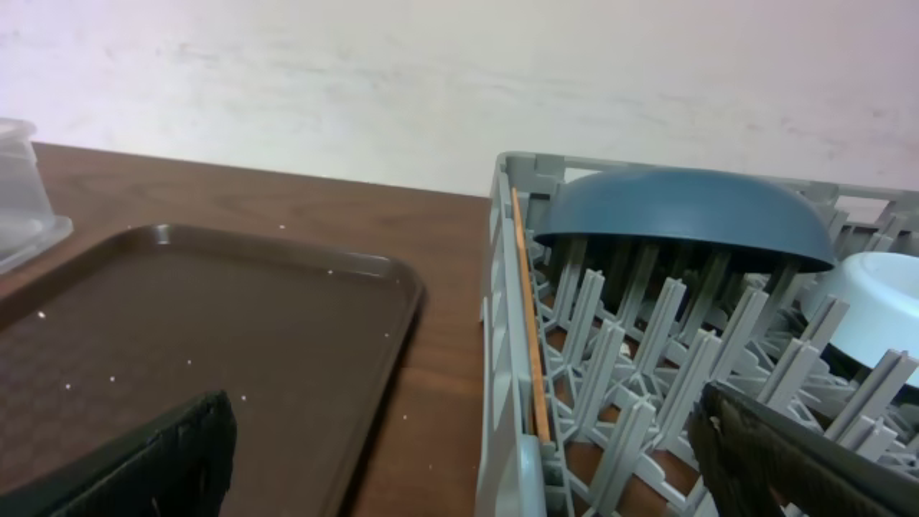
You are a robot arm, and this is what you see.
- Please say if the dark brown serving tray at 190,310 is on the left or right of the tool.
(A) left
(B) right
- A
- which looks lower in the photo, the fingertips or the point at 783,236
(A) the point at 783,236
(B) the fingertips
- B
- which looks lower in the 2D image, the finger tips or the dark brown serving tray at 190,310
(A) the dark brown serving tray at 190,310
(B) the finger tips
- B
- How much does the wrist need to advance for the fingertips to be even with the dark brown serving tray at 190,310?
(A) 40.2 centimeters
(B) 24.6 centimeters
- B
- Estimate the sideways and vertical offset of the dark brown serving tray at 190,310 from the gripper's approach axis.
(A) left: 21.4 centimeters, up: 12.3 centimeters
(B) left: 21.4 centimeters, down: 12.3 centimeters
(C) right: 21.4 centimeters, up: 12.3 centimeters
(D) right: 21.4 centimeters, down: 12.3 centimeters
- B
